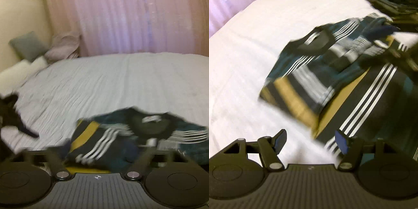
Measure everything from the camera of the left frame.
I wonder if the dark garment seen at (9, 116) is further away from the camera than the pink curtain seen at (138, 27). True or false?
false

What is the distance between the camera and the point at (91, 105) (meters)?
Its depth is about 0.428 m.

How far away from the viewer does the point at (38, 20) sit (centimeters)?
About 138.0 cm from the camera.

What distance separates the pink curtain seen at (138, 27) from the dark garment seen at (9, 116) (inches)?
It comes to 66.9 in.

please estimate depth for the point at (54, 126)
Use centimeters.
Estimated at 37.0 cm.

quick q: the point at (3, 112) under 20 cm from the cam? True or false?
true

